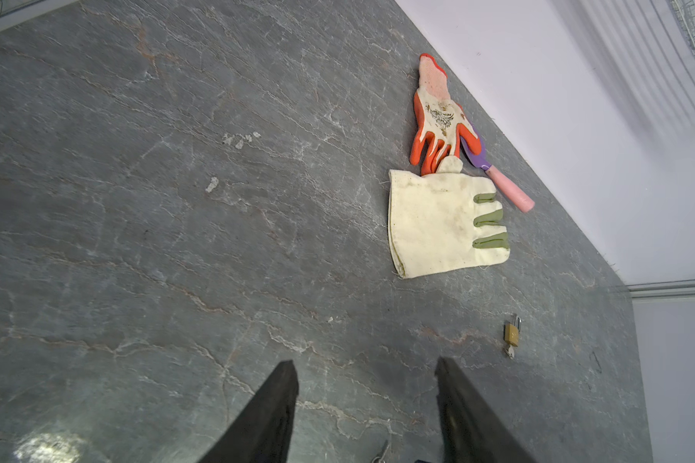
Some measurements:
Along the viewing direction, how far away is the beige glove near (445, 232)? No need to be exact.

371 millimetres.

what correction lines the end effector up with the orange glove near (440, 114)? horizontal and vertical
No need to be exact.

Right 133 millimetres / up 52 millimetres.

Lateral shift needed to align the end effector with the beige glove near (445, 232)? No need to be exact.

Right 124 millimetres.

